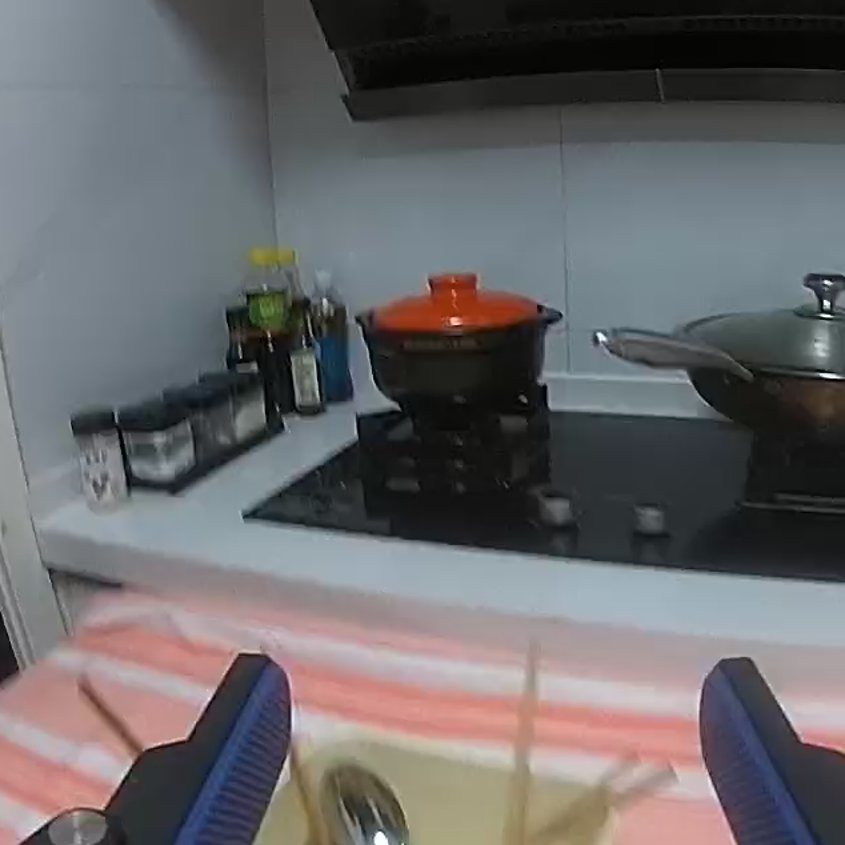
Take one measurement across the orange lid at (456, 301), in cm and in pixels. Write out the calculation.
True size ≈ 16.9 cm
Edges: (377, 309), (523, 296)
Size in the image = sqrt((523 - 377)^2 + (309 - 296)^2) = 147 px
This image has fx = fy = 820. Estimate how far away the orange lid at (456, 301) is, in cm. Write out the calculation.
Distance from the camera = focal length * true size / size in the image = 820 * 16.9 / 147 = 94.3 cm
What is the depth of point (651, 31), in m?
0.895
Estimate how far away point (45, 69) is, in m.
0.781
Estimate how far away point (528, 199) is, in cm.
113.4
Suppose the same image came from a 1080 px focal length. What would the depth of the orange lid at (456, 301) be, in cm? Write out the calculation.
Distance from the camera = focal length * true size / size in the image = 1080 * 16.9 / 147 = 124.2 cm
